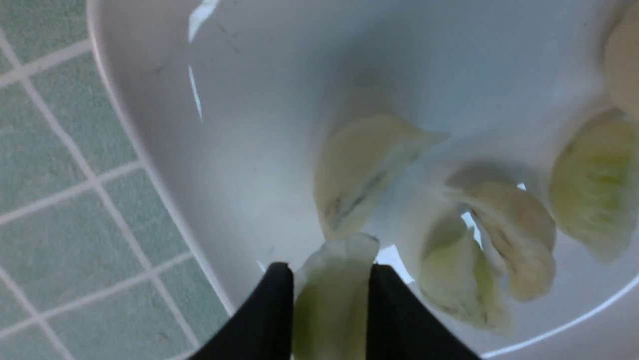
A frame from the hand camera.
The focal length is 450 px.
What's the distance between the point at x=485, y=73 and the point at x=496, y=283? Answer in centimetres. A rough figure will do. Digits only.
8
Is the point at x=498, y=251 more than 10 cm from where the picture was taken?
yes
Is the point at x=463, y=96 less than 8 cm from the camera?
no
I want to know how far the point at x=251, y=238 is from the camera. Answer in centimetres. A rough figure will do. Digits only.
17
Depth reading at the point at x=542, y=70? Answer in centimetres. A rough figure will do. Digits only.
16
